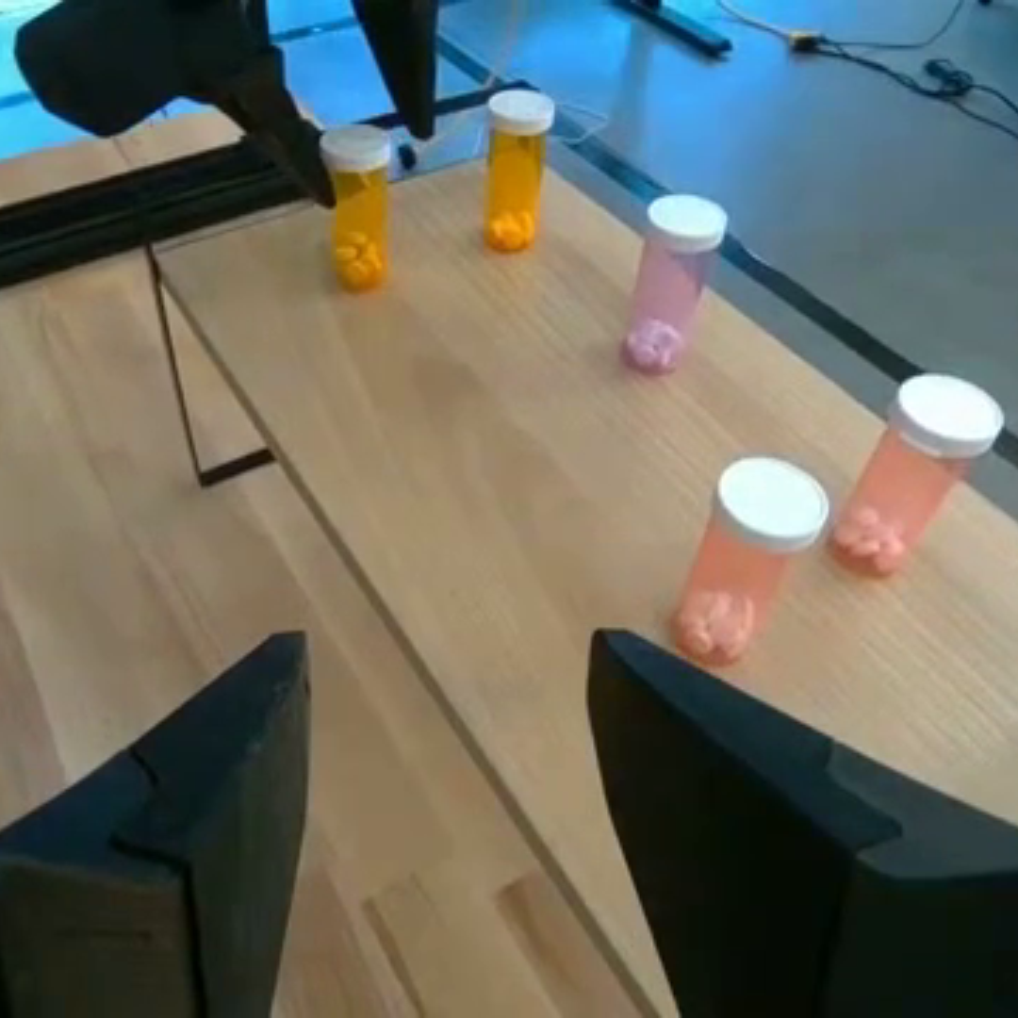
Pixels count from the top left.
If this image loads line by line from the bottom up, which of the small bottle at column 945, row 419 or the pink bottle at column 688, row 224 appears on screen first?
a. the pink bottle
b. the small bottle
b

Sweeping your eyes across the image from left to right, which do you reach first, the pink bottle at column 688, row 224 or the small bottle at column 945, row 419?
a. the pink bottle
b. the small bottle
a

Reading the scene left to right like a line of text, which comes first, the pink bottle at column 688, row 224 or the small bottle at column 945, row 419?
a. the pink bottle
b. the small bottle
a

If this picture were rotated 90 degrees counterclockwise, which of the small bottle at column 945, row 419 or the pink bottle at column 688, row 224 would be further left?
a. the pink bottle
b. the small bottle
a

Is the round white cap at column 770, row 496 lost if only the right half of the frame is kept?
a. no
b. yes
a

